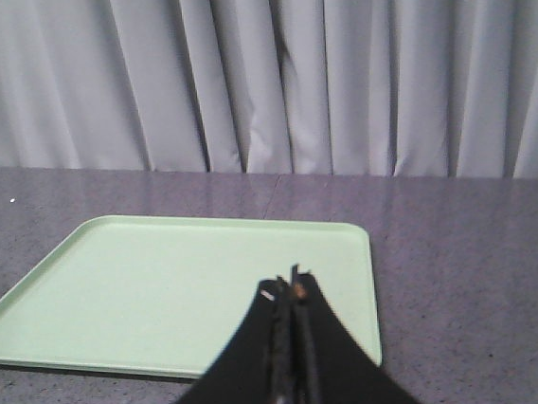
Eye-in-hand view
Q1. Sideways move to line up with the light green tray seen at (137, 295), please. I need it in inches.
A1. left: 6.0 in

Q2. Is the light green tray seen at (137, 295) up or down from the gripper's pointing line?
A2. down

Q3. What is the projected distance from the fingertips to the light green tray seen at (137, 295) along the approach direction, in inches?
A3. about 12.6 in

